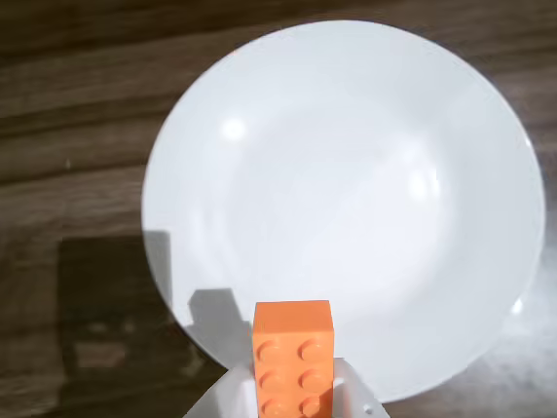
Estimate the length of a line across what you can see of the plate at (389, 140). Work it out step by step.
Actual span ≈ 18.2 cm
Edges: (149, 161), (541, 248)
Span in the image = √((541 - 149)² + (248 - 161)²) = 402 px
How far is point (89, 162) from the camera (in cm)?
19.3
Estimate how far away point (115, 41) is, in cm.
20.6
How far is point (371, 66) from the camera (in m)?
0.180
